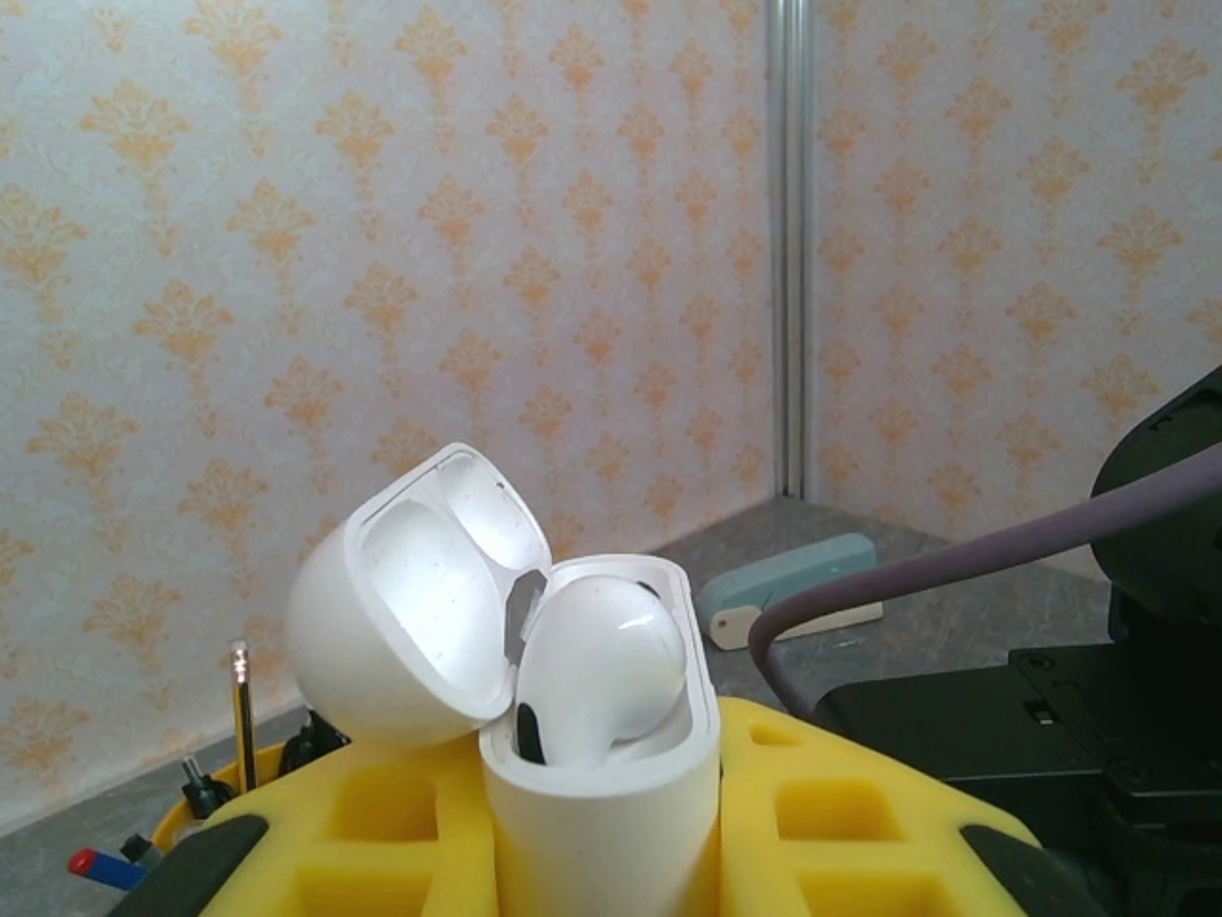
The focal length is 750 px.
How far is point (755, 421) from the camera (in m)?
0.906
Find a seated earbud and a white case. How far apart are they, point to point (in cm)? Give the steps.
Seated earbud: pixel (602, 660), depth ≈ 6.7 cm
White case: pixel (602, 784), depth ≈ 5.7 cm
Offset across the image ≈ 0.7 cm
Depth offset = 6.7 - 5.7 = 1.0 cm
Straight-line distance = √(offset across the image² + depth offset²) = √(0.7² + 1.0²) = 1.2 cm
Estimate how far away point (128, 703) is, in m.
0.521
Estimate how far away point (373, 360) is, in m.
0.593
